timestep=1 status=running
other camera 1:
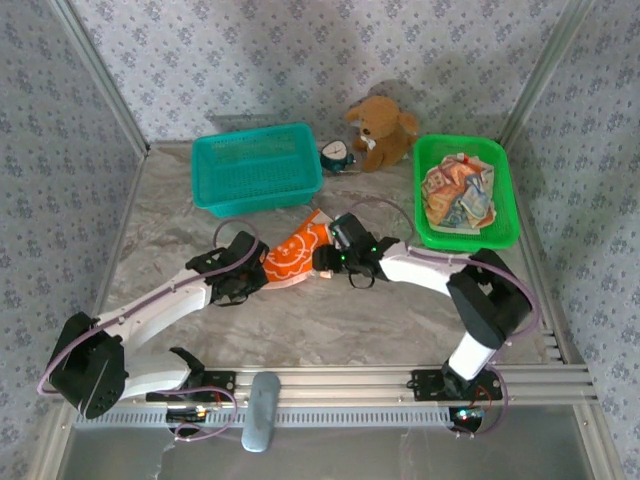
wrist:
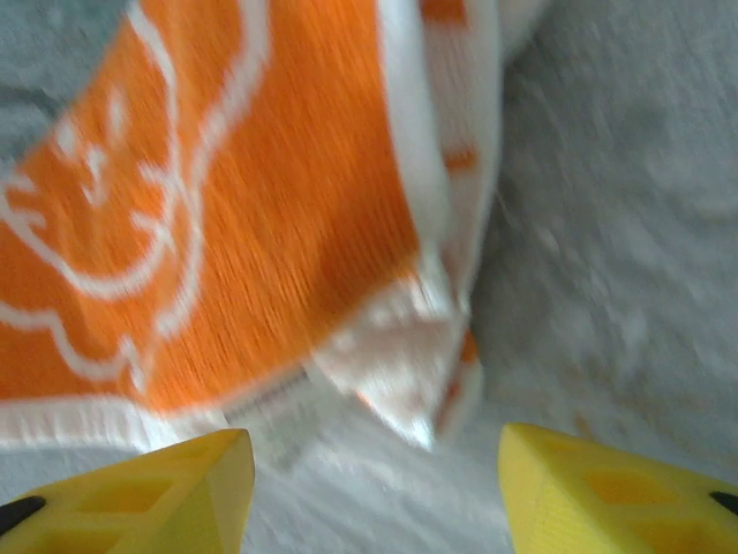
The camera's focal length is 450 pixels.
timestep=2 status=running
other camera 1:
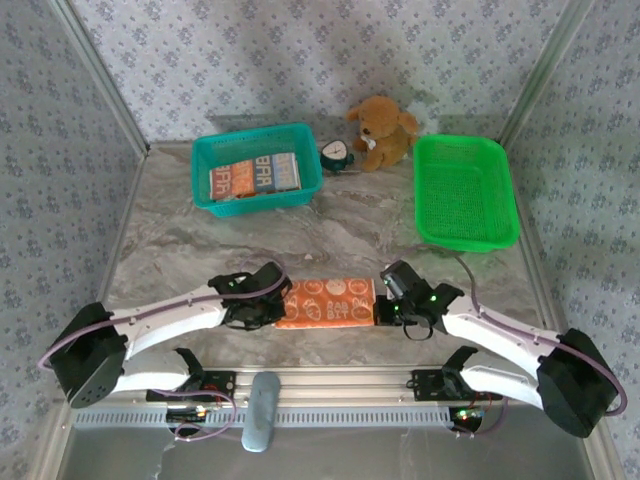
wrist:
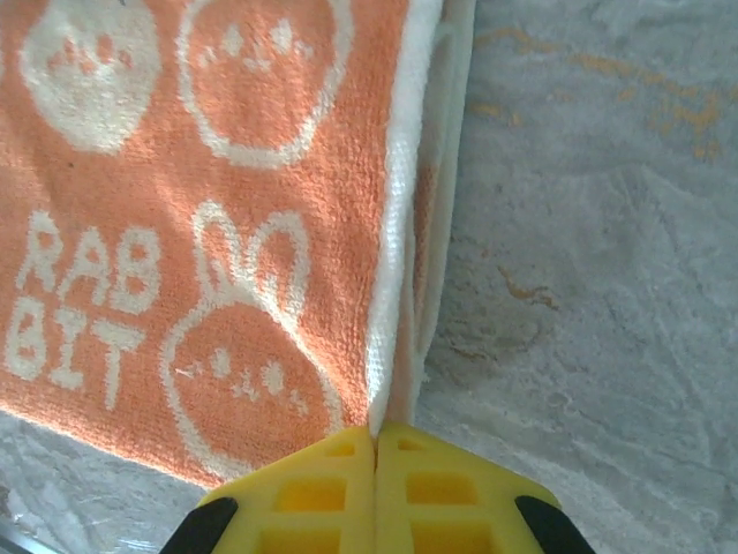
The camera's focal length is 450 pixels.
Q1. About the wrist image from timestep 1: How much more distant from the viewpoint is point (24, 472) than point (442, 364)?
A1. 110 millimeters

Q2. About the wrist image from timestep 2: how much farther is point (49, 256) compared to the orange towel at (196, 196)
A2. 21 millimeters

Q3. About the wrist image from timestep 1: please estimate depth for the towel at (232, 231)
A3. 101 millimeters

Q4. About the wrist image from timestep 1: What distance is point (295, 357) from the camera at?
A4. 106 millimeters

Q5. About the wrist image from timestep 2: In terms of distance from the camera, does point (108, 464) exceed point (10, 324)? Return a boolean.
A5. True

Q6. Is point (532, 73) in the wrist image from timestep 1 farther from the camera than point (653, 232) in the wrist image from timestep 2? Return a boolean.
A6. True

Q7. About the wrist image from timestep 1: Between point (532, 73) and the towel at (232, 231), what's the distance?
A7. 92 millimeters

